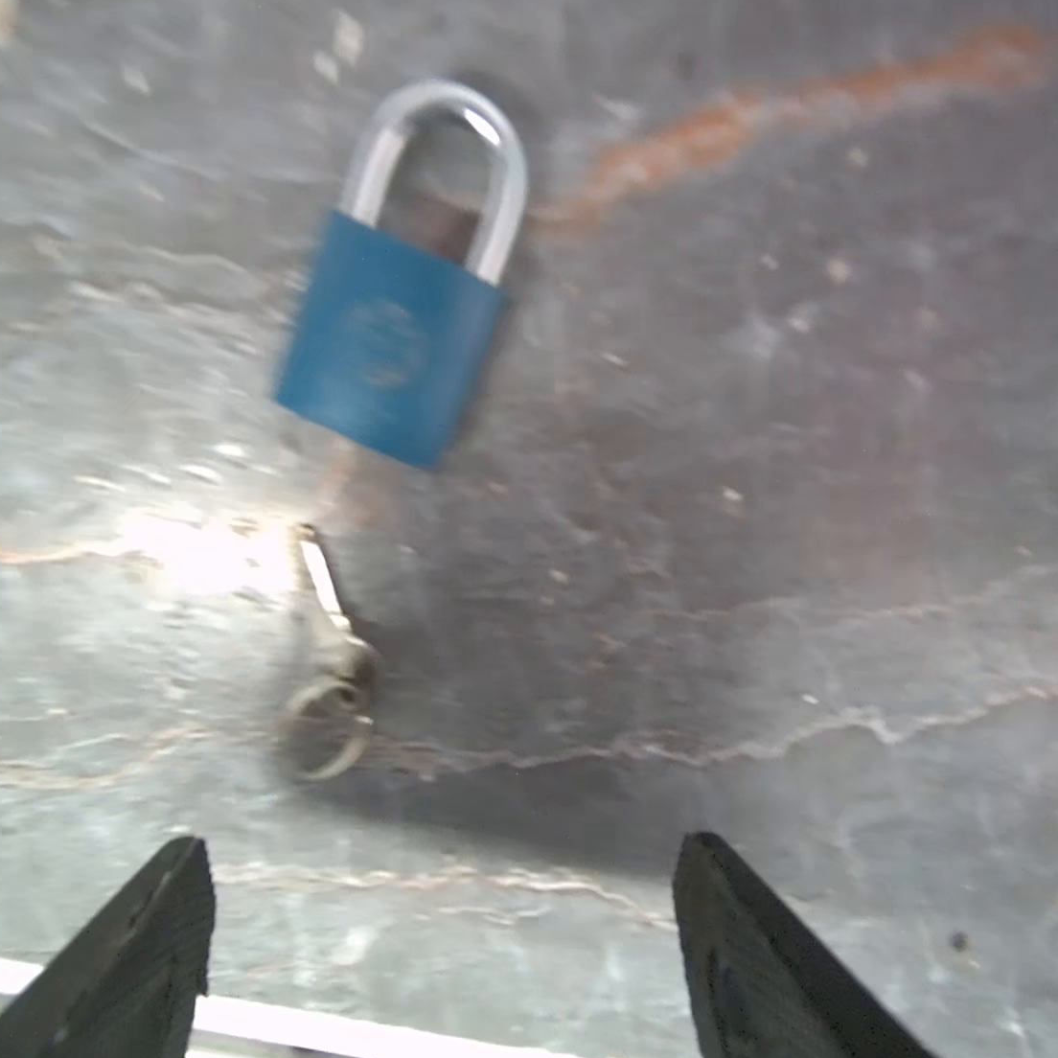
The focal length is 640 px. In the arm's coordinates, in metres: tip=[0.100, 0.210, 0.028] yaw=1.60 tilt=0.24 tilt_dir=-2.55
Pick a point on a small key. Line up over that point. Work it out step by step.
Small key: pixel (337, 693)
Going straight down, the gripper lands at: (452, 795)
Gap right in the picture ≈ -0.019 m
Gap up in the picture ≈ 0.019 m
Picture right, in the arm's axes = (cos(yaw), sin(yaw)) = (cos(1.60), sin(1.60)) = (-0.029, 1.000)
Picture up, in the arm's axes = (-sin(yaw), cos(yaw)) = (-1.000, -0.029)
Move = gap right × picture right + gap up × picture up = -0.019 × (-0.029, 1.000) + 0.019 × (-1.000, -0.029) = (-0.018, -0.020) m
New position = tip + move = (0.100, 0.210) + (-0.018, -0.020) = (0.082, 0.190) m
Length of the move = √((-0.018)² + (-0.020)²) = 0.027 m
Lined up before the move (within 0.02 m)? 0.027 ≥ 0.02, so no
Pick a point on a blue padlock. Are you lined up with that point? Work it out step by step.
Blue padlock: pixel (401, 313)
Going straight down, the gripper lands at: (452, 795)
Gap right in the picture ≈ -0.006 m
Gap up in the picture ≈ 0.075 m
Picture right, in the arm's axes = (cos(yaw), sin(yaw)) = (cos(1.60), sin(1.60)) = (-0.029, 1.000)
Picture up, in the arm's axes = (-sin(yaw), cos(yaw)) = (-1.000, -0.029)
Move = gap right × picture right + gap up × picture up = -0.006 × (-0.029, 1.000) + 0.075 × (-1.000, -0.029) = (-0.075, -0.008) m
New position = tip + move = (0.100, 0.210) + (-0.075, -0.008) = (0.025, 0.202) m
Length of the move = √((-0.075)² + (-0.008)²) = 0.075 m
Lined up (within 0.02 m)? 0.075 ≥ 0.02, so no
